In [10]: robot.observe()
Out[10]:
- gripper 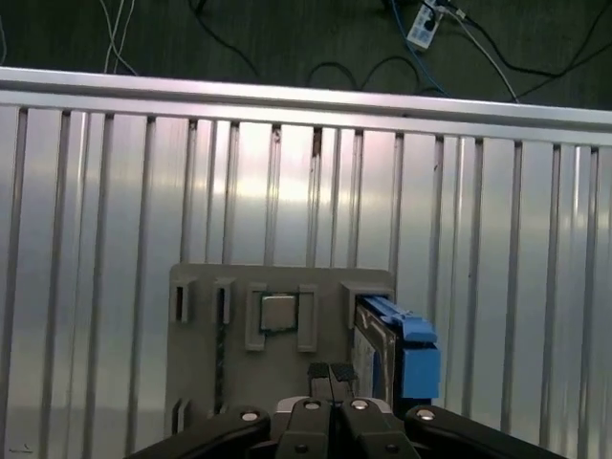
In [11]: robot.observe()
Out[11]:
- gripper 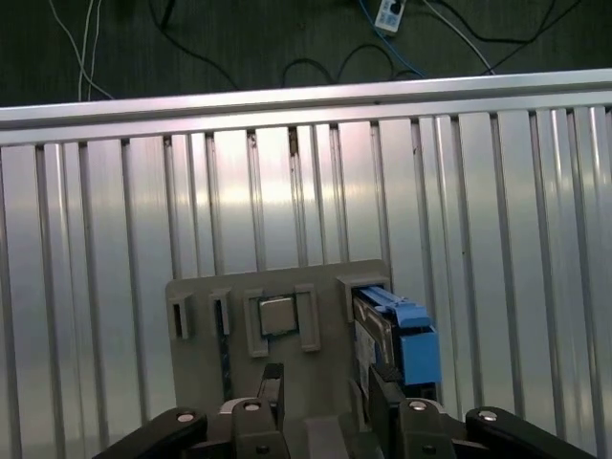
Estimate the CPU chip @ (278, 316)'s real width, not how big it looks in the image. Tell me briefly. The CPU chip @ (278, 316) is approximately 1.2 in in width.
